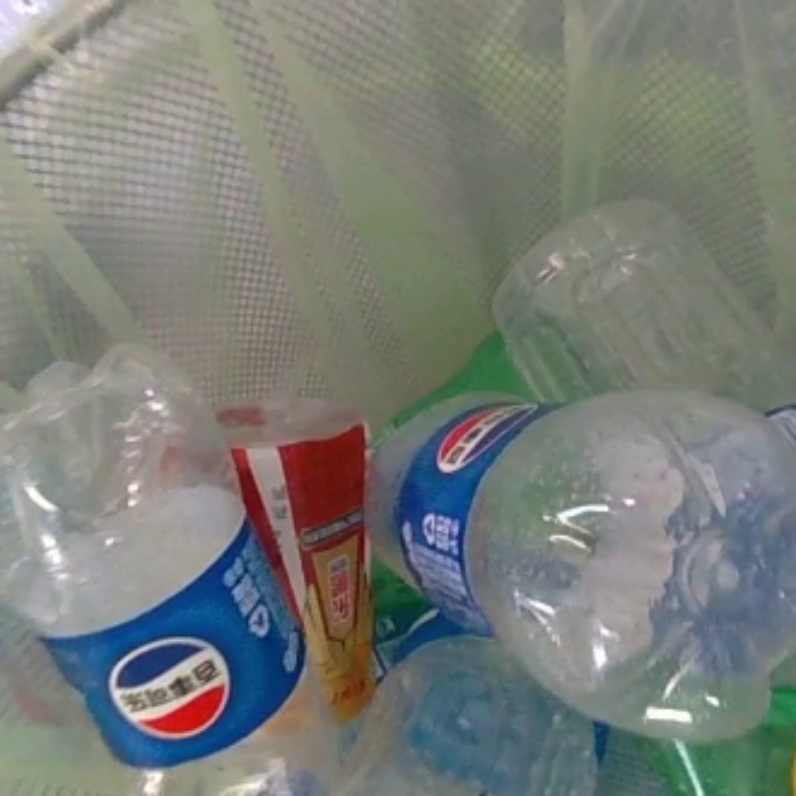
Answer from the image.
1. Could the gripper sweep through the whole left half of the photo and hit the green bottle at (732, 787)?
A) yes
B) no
B
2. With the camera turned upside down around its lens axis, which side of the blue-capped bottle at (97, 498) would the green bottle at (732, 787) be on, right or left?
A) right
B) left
B
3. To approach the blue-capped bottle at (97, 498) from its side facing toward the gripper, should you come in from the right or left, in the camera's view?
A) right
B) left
A
